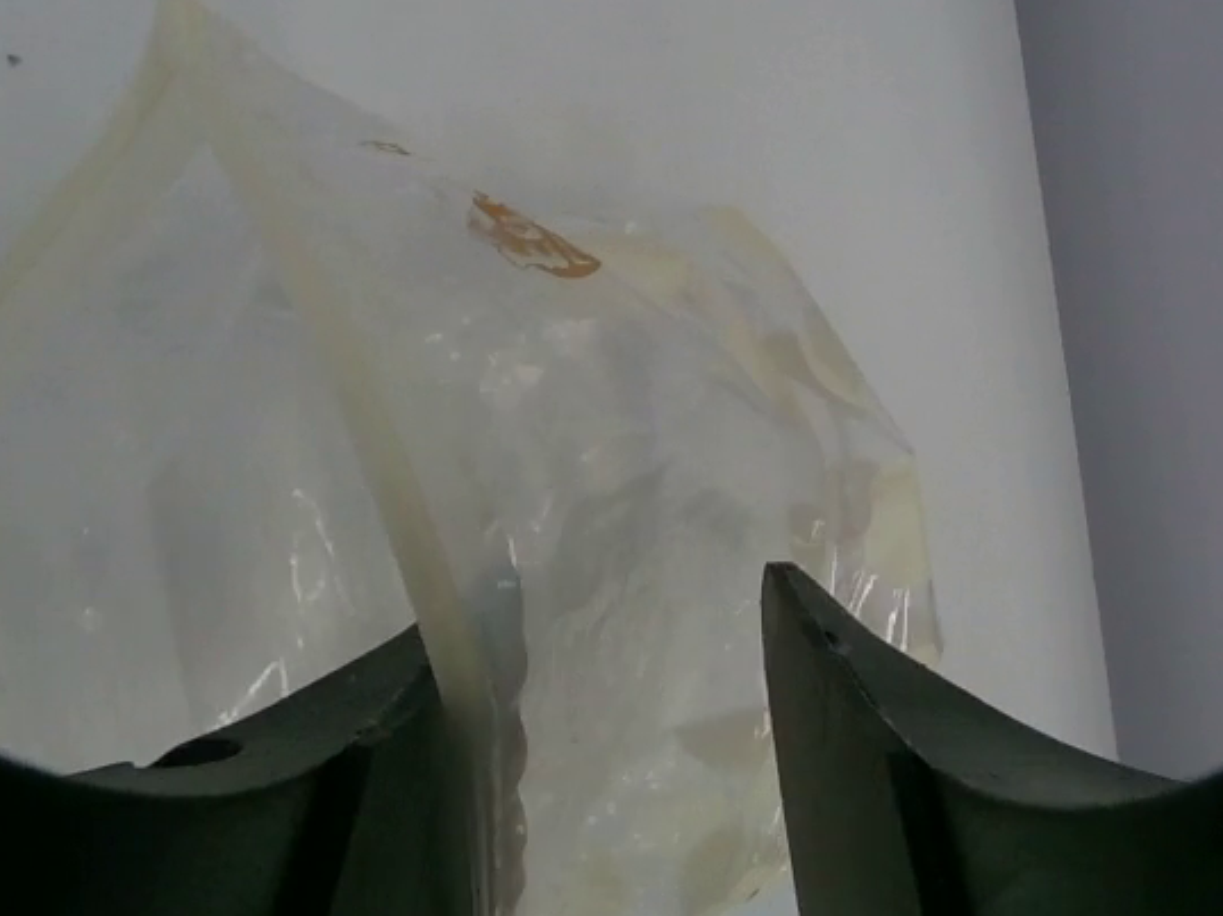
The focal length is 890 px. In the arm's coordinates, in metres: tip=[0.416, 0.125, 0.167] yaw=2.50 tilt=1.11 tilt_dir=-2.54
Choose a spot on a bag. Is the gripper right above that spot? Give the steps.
Bag: pixel (294, 394)
Spot straight below the gripper: (383, 579)
Gap right in the image ≈ -0.030 m
Gap up in the image ≈ 0.054 m
Image right, in the arm's axes = (cos(yaw), sin(yaw)) = (cos(2.50), sin(2.50)) = (-0.801, 0.598)
Image up, in the arm's axes = (-sin(yaw), cos(yaw)) = (-0.598, -0.801)
Move = gap right · image right + gap up · image up = -0.030 · (-0.801, 0.598) + 0.054 · (-0.598, -0.801) = (-0.008, -0.061) m
Goal = tip + move = (0.416, 0.125) + (-0.008, -0.061) = (0.408, 0.064) m
Distance to move = √((-0.008)² + (-0.061)²) = 0.062 m
Lined up (within 0.02 m)? 0.062 ≥ 0.02, so no
